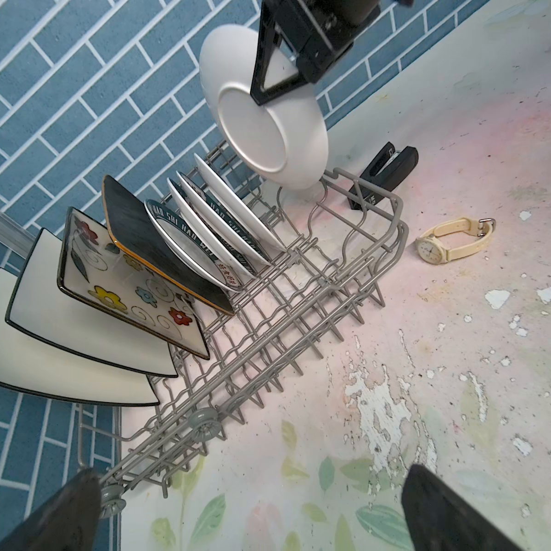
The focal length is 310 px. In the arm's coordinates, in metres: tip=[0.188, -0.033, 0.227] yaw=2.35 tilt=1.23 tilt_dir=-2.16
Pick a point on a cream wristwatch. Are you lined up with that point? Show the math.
Cream wristwatch: pixel (452, 238)
Spot straight below the gripper: (388, 533)
Error right in the image ≈ 0.139 m
Error up in the image ≈ 0.245 m
Image right, in the arm's axes = (cos(yaw), sin(yaw)) = (cos(2.35), sin(2.35)) = (-0.703, 0.711)
Image up, in the arm's axes = (-sin(yaw), cos(yaw)) = (-0.711, -0.703)
Move = error right × image right + error up × image up = 0.139 × (-0.703, 0.711) + 0.245 × (-0.711, -0.703) = (-0.272, -0.073) m
New position = tip + move = (0.188, -0.033) + (-0.272, -0.073) = (-0.084, -0.106) m
Length of the move = √((-0.272)² + (-0.073)²) = 0.282 m
Lined up (within 0.02 m)? 0.282 ≥ 0.02, so no
